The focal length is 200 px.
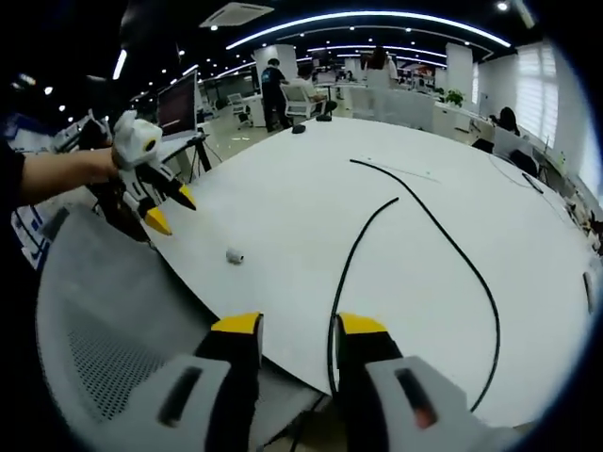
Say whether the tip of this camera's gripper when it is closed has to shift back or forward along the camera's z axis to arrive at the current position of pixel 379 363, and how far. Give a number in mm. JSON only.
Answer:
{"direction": "back", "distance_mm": 67}

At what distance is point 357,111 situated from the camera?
78.97 inches

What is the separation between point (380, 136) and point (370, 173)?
1.238 feet

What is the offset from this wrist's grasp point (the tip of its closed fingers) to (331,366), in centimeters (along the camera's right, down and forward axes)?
(3.1, 10.1, 6.6)

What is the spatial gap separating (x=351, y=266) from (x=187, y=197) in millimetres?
290

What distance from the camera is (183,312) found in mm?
255

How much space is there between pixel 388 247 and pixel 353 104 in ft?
7.531

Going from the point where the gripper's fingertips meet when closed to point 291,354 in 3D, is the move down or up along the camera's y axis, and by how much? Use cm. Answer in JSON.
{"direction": "down", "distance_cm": 9.5}

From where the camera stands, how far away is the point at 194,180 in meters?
0.625

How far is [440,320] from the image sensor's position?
204 millimetres

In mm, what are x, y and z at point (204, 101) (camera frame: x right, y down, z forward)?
(-2902, -3834, 4567)

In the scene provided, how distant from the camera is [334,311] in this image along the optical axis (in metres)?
0.247

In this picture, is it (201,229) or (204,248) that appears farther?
(201,229)

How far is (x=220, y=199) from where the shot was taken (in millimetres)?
499

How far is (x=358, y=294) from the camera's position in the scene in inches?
10.34

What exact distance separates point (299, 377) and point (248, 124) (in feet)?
15.464

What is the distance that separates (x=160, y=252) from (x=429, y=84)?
714.4cm

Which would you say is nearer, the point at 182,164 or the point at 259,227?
the point at 259,227

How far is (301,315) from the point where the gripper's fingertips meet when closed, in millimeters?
137

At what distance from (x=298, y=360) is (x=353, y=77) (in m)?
7.013

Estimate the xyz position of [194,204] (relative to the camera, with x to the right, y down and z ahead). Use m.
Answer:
(-0.181, -0.040, 0.302)

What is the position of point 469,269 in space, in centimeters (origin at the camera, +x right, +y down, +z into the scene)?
(29.2, 7.2, 24.8)

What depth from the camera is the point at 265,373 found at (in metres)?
0.195

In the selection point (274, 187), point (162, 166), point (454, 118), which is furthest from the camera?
point (454, 118)

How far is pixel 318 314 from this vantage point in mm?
250

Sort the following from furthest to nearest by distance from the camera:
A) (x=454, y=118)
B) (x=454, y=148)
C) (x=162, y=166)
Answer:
(x=454, y=118)
(x=454, y=148)
(x=162, y=166)

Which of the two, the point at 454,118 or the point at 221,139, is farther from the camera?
the point at 221,139
